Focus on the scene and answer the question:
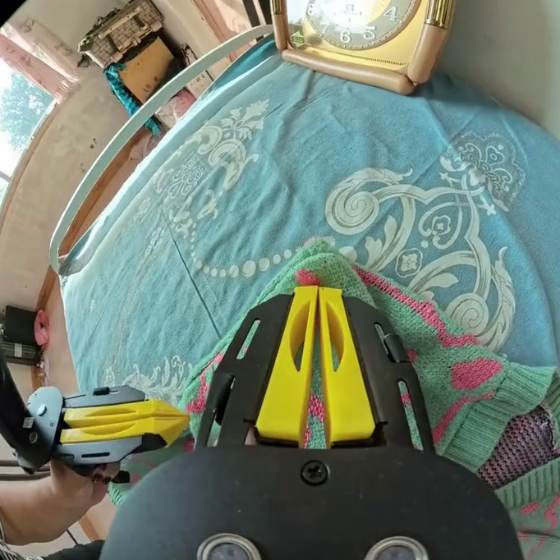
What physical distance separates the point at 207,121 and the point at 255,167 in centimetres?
22.5

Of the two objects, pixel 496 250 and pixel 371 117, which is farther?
pixel 371 117

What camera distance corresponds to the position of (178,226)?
326mm

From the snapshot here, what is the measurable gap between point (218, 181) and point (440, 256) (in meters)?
0.30

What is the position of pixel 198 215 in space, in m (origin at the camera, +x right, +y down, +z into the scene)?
(-0.117, -0.091, 0.313)

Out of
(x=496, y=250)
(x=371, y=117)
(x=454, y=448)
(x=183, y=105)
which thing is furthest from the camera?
(x=183, y=105)

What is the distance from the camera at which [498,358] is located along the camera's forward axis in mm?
114

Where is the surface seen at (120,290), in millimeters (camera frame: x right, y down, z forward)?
(-282, 14, 355)

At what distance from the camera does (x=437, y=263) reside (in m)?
0.17

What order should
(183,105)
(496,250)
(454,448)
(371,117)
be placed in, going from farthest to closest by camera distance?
1. (183,105)
2. (371,117)
3. (496,250)
4. (454,448)

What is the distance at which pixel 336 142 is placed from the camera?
0.826ft

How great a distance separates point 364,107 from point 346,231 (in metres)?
0.20

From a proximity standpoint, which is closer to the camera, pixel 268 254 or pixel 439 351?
pixel 439 351

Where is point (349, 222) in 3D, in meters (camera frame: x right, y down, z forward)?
(0.068, -0.059, 0.218)

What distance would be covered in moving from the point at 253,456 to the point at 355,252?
0.634ft

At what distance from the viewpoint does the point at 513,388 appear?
0.318 feet

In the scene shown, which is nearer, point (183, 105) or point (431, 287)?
point (431, 287)

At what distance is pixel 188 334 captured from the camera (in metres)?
0.27

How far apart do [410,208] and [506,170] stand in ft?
0.44

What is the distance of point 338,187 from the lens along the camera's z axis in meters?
0.23

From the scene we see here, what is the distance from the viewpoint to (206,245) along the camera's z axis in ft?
0.95

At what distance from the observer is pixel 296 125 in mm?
288

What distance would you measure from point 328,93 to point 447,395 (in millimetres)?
414
